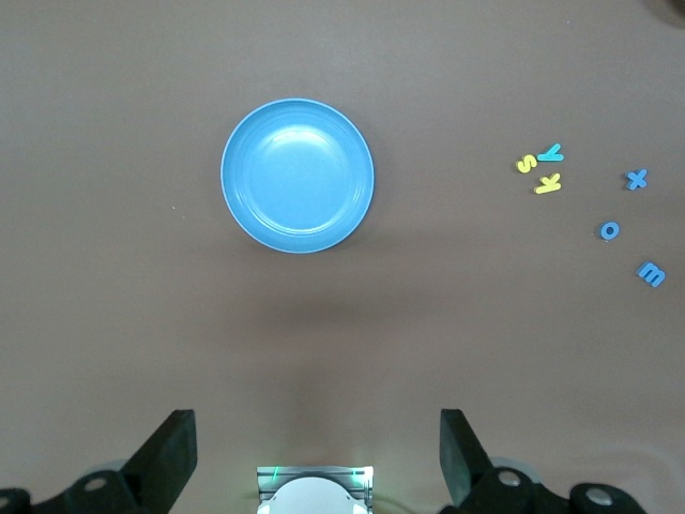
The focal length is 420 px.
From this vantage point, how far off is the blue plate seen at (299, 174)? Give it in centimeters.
~55.0 centimeters.

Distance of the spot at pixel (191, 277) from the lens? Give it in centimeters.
~59.6 centimeters.

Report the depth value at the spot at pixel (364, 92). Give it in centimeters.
~52.7 centimeters.

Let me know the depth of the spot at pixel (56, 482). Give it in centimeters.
~70.0 centimeters.

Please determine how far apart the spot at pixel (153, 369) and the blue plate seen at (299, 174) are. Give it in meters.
~0.379 meters.

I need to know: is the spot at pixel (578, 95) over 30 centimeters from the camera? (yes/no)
Yes.

